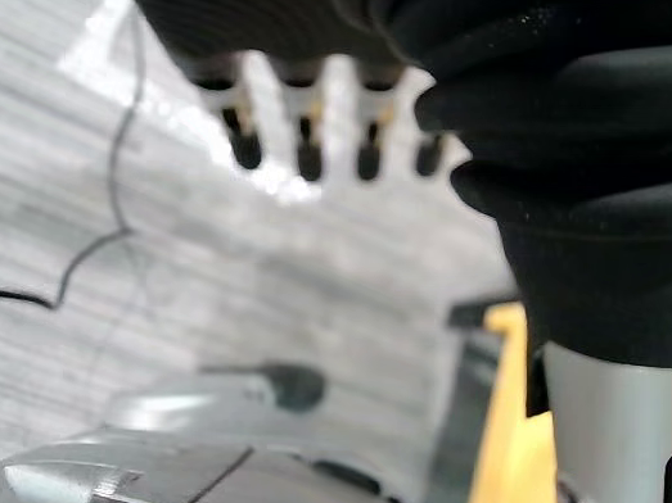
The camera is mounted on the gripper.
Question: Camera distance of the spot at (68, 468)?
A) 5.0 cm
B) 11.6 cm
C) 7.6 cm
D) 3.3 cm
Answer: B) 11.6 cm

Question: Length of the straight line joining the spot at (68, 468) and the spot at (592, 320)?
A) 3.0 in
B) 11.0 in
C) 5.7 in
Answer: C) 5.7 in

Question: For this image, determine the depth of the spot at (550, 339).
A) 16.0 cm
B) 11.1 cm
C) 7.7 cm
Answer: C) 7.7 cm

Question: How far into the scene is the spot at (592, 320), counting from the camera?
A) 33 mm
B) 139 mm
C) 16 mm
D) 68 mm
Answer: D) 68 mm

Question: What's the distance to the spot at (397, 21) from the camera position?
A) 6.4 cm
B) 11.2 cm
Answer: A) 6.4 cm

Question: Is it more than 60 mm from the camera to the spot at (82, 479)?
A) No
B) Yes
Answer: B) Yes

